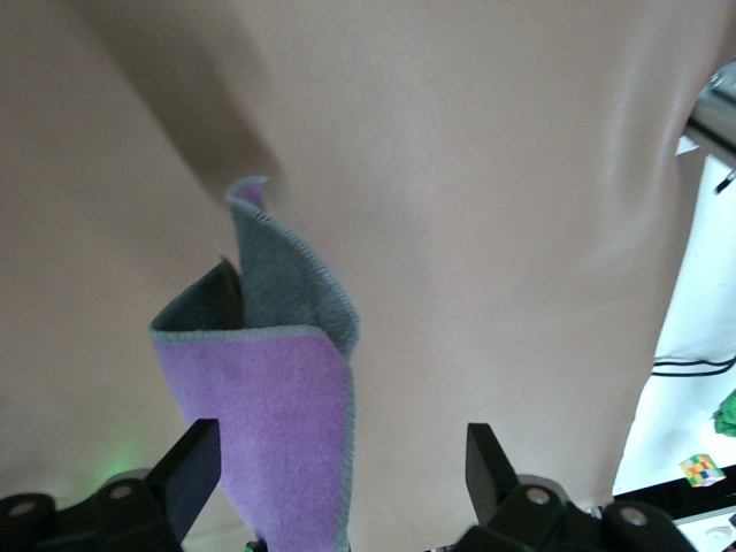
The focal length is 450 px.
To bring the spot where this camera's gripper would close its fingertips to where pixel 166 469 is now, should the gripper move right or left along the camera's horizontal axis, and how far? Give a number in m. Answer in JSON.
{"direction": "left", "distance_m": 0.045}

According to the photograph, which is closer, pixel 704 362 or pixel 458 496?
pixel 704 362

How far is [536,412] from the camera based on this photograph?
713 millimetres

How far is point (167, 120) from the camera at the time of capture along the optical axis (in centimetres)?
32.8

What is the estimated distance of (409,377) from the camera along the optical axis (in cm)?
58.9

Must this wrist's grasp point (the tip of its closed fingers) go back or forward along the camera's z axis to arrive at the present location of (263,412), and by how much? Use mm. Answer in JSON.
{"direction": "forward", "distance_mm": 35}

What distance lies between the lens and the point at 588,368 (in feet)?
2.12

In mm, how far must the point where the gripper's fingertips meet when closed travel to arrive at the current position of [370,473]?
658

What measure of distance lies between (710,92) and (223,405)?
0.44 m

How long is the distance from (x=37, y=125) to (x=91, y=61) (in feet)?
0.22

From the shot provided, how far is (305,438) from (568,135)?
1.114 feet

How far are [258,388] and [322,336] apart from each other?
4.0 cm

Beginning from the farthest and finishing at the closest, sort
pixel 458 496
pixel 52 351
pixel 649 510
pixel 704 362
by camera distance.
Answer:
pixel 458 496, pixel 704 362, pixel 52 351, pixel 649 510

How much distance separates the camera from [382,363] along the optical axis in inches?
22.10

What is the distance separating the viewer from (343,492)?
194 mm

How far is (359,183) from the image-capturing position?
38.9 cm

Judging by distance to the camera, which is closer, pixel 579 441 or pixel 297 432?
pixel 297 432

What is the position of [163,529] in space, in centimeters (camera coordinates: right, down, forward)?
(-4.2, 5.1, 9.0)

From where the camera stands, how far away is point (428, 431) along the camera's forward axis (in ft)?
2.29

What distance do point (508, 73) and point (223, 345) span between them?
29.6 cm

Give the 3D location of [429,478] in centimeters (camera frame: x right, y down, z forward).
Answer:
(10.8, 36.9, 82.7)

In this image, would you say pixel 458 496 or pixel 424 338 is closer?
pixel 424 338

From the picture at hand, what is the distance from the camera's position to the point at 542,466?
873 mm

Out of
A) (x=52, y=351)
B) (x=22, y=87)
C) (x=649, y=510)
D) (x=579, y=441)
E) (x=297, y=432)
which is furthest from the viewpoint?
(x=579, y=441)

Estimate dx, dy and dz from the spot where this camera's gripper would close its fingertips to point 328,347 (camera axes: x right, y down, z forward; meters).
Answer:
(-0.008, -0.034, 0.023)

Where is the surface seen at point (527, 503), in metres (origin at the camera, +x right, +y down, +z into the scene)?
(0.037, 0.053, 0.105)

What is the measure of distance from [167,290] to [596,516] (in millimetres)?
417
